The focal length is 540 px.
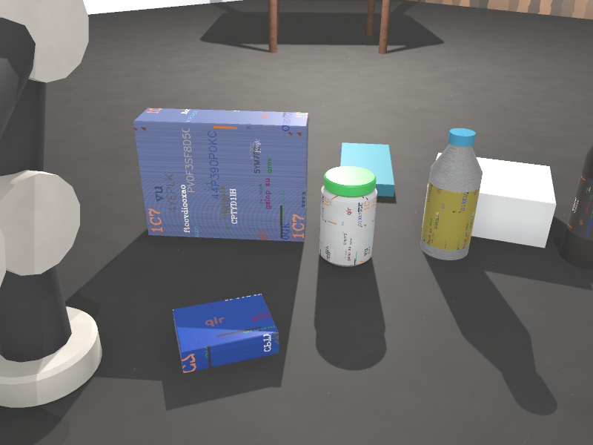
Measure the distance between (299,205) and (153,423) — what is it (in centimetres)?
33.5

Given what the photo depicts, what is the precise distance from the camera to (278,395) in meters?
0.487

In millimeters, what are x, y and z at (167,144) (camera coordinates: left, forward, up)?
(161, 676, 97)

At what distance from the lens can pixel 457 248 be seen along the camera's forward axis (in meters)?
0.685

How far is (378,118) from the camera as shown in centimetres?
122.0

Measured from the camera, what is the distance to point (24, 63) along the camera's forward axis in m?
0.364

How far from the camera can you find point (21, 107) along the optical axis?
400 millimetres

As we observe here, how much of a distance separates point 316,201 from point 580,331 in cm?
40.7

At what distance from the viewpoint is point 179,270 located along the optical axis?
0.666m

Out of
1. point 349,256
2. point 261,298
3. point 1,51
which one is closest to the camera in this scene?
point 1,51

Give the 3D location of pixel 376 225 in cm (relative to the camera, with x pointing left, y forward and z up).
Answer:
(-11.3, 77.2, -0.5)

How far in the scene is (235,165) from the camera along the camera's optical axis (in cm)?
68.3

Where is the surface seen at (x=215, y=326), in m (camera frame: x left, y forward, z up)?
(0.079, 0.529, -0.102)

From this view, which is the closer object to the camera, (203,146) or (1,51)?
(1,51)

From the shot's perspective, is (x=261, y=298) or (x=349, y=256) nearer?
(x=261, y=298)

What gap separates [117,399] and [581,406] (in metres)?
0.412

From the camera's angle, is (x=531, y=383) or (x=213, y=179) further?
(x=213, y=179)

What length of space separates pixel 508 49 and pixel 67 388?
1.941 meters

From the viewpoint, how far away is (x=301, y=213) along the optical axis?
70.9 cm

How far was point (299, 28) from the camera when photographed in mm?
2344

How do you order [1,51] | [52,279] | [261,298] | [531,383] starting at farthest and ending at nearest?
[261,298] → [531,383] → [52,279] → [1,51]

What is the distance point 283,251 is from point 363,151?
1.125 ft

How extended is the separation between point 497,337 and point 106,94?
1153 mm
